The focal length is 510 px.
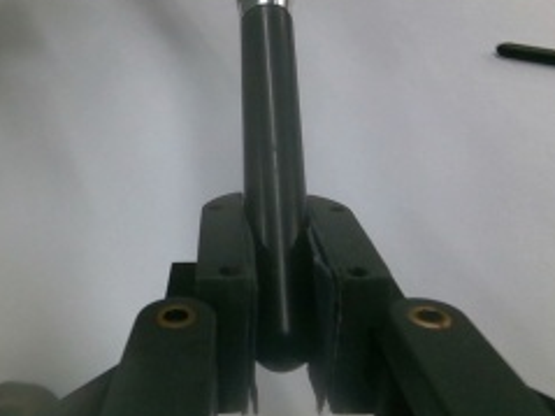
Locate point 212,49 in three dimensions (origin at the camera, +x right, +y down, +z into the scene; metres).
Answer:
(-0.034, -0.081, 0.257)

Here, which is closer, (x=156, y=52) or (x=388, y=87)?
(x=388, y=87)

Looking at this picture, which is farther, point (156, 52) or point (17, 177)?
point (156, 52)

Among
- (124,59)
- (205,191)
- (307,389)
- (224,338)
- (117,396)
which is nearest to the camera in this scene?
(117,396)

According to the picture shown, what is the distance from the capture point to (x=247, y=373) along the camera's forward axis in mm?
75

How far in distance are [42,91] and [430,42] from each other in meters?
0.193

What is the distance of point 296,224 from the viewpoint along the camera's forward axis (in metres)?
0.094

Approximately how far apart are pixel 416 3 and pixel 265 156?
20.4cm

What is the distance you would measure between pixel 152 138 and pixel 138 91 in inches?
1.38

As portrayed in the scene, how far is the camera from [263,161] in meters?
0.094

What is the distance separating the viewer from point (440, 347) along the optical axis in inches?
2.54

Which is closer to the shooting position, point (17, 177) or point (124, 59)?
point (17, 177)

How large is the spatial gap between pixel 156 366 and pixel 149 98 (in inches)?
7.88

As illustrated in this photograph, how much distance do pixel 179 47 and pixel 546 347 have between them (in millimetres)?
208

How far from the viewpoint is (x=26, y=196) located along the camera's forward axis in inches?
8.26

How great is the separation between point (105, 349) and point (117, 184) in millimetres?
72

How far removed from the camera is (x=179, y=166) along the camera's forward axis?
0.696ft

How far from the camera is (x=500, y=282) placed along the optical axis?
0.559ft

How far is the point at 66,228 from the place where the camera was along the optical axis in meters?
0.197

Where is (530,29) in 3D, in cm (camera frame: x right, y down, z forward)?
(11.5, -8.2, 24.1)

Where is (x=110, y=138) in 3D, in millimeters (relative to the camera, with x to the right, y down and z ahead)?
(-77, -32, 226)

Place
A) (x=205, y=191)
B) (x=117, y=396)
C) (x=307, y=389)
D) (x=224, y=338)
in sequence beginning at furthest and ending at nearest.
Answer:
(x=205, y=191) > (x=307, y=389) > (x=224, y=338) > (x=117, y=396)

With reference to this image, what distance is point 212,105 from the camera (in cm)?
23.2
